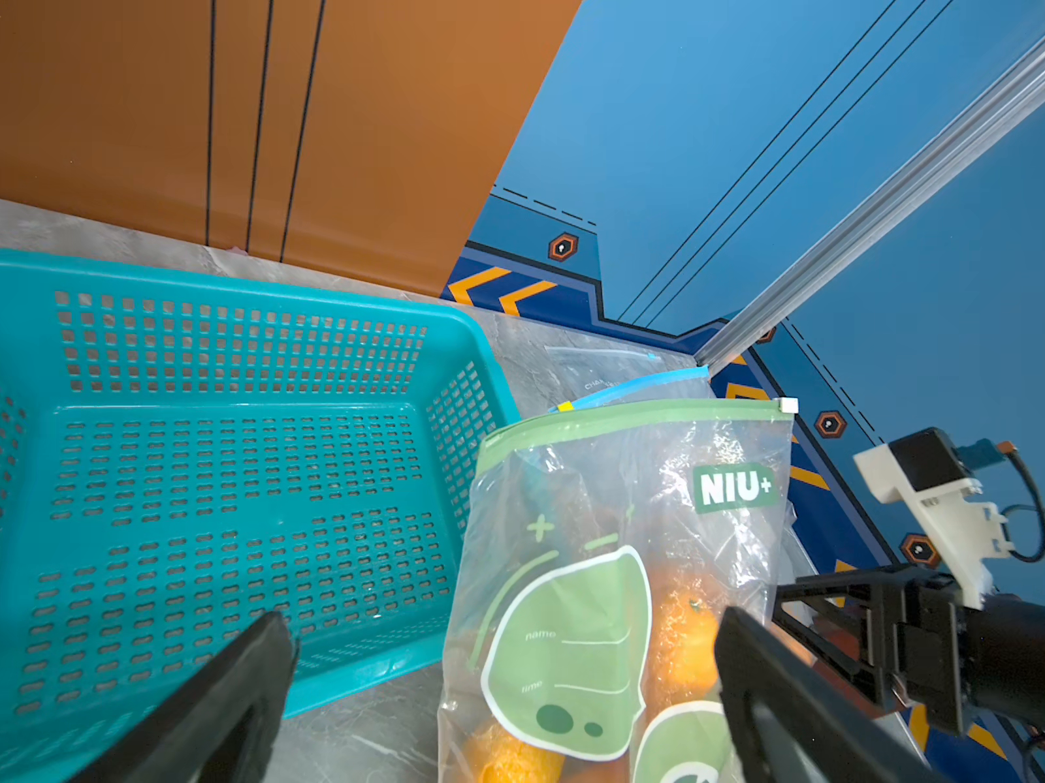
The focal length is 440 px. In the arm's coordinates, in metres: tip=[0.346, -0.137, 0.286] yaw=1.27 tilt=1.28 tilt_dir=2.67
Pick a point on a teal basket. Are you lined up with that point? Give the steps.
Teal basket: pixel (163, 460)
Where the gripper would land, going straight down: (291, 762)
Offset right in the picture ≈ -0.141 m
Offset up in the picture ≈ 0.157 m
Picture right, in the arm's axes = (cos(yaw), sin(yaw)) = (cos(1.27), sin(1.27)) = (0.296, 0.955)
Picture up, in the arm's axes = (-sin(yaw), cos(yaw)) = (-0.955, 0.296)
Move = offset right · picture right + offset up · picture up = -0.141 · (0.296, 0.955) + 0.157 · (-0.955, 0.296) = (-0.192, -0.088) m
Goal = tip + move = (0.346, -0.137) + (-0.192, -0.088) = (0.154, -0.225) m
Distance to move = √((-0.192)² + (-0.088)²) = 0.211 m
Lined up (within 0.02 m)? 0.211 ≥ 0.02, so no
